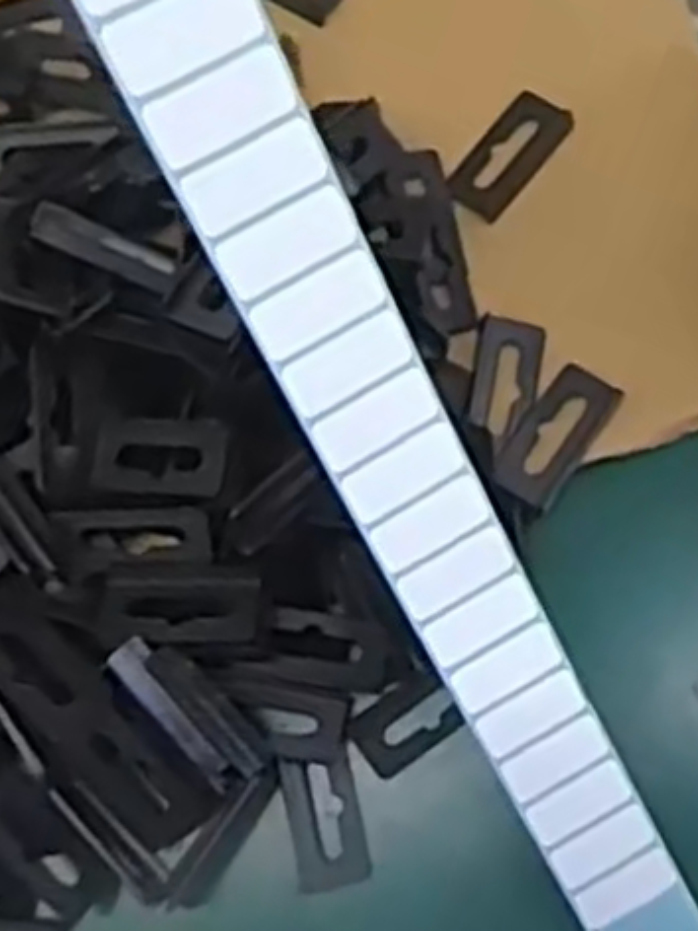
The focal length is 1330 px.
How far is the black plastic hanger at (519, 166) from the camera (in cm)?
45.6
